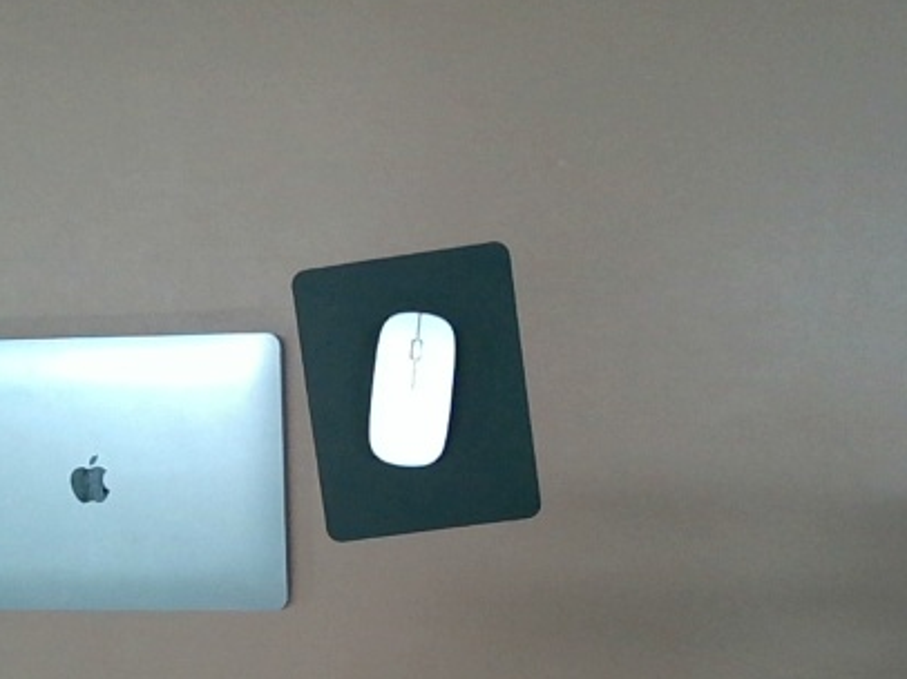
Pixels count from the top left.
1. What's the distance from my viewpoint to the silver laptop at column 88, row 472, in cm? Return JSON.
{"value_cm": 66.8}
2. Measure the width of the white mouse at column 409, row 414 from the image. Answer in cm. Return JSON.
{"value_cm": 5.6}
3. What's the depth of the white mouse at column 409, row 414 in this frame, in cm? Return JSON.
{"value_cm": 63.9}
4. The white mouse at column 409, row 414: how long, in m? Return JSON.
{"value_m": 0.114}
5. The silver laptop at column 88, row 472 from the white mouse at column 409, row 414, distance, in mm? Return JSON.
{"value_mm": 252}
